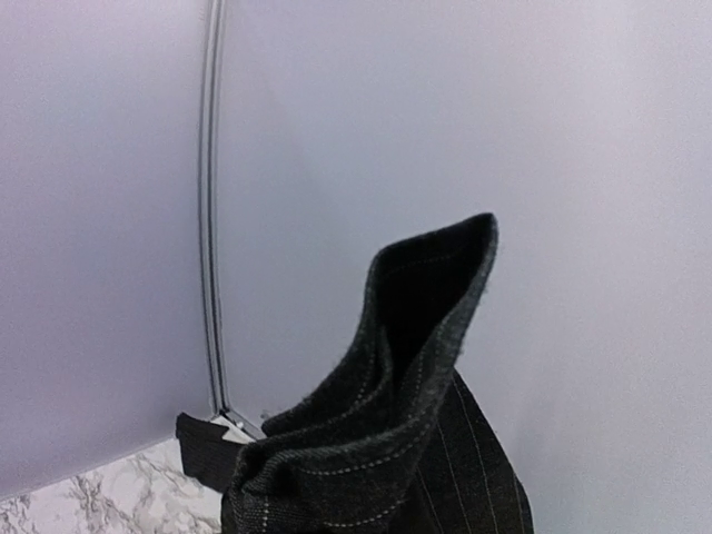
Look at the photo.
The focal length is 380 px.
**Does the surface at <367, 210> fall at a range of less than 30in from the camera?**
Yes

**Estimate depth: the surface at <126, 451>. Roughly is fine.**
The depth of the surface at <126, 451> is 24in.

**please estimate depth for the surface at <169, 139>
Roughly is fine.**
The z-distance from the camera to the surface at <169, 139> is 26in.

**Determine whether the surface at <557, 510> is positioned farther from the camera than the surface at <589, 108>.**
Yes

**How far is the surface at <576, 356> from the surface at <126, 451>? Roughly is fine.**
The surface at <126, 451> lies at a distance from the surface at <576, 356> of about 31in.

